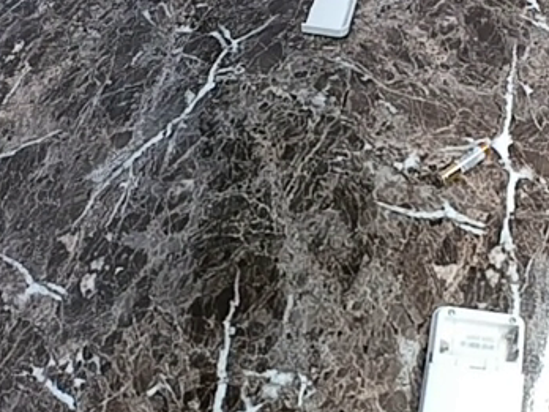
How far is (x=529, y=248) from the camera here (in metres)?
0.311

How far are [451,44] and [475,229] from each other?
0.516ft

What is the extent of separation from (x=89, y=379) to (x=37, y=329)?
2.03 inches

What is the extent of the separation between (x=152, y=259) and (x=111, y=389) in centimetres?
8.5

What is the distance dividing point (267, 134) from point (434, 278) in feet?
0.488

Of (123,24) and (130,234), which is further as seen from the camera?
(123,24)

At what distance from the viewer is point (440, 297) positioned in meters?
0.305

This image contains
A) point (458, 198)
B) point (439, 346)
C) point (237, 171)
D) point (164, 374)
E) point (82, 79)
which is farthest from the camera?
point (82, 79)

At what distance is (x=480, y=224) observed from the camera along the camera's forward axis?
0.322m

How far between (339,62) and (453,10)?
0.371ft

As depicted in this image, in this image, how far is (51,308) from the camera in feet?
1.077

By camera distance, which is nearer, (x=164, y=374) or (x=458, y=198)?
(x=164, y=374)

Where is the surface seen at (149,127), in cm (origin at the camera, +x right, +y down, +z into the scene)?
(-9.2, -5.7, 38.6)

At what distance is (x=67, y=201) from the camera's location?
0.365 metres

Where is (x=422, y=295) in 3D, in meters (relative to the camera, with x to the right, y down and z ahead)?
(0.086, 0.053, 0.307)

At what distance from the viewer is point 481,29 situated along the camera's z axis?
1.306ft

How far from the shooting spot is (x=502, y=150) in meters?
0.345

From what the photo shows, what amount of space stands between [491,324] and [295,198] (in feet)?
0.473

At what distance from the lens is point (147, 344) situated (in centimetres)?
31.1

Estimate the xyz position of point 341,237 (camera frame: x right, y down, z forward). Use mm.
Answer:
(41, 19, 330)

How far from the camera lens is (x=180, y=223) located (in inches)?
13.66

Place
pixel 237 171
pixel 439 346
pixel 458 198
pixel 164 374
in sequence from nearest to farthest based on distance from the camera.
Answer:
pixel 439 346 → pixel 164 374 → pixel 458 198 → pixel 237 171

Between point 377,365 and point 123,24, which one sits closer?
point 377,365
